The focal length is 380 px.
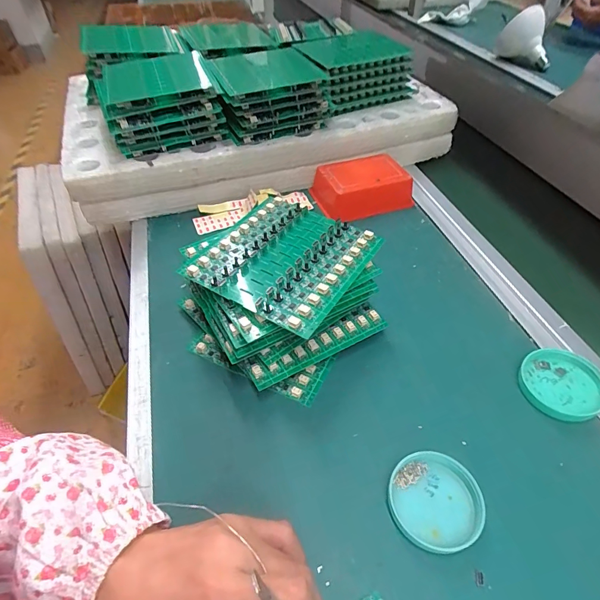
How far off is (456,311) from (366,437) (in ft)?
0.583

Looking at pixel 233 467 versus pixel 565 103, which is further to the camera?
pixel 565 103

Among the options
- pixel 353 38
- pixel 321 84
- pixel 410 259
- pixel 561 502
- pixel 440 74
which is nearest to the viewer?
pixel 561 502

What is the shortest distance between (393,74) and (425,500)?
57.4 cm

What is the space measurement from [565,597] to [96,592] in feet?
0.944

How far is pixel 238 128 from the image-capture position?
50.8 centimetres

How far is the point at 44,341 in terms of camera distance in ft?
4.265

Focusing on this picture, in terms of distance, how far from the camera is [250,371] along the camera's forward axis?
33.9 centimetres

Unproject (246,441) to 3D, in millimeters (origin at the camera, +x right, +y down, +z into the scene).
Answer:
(-45, 118, 320)

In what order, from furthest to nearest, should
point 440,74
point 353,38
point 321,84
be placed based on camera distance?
point 440,74
point 353,38
point 321,84

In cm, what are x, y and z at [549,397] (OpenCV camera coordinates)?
(22.0, 8.6, 33.8)

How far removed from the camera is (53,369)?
1264mm

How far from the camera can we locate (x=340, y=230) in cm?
36.7

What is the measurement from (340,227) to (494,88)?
51.9 centimetres

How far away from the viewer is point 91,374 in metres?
1.093

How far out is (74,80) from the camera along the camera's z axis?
66.1 cm

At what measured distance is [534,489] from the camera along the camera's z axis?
292mm

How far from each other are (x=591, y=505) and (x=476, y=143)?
1.745 ft

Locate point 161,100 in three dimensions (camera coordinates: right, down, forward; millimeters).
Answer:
(-172, -248, 477)

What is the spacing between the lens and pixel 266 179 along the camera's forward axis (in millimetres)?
549

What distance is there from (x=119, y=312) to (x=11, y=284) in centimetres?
82.8

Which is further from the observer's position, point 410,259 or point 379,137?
point 379,137

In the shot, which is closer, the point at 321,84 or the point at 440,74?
the point at 321,84
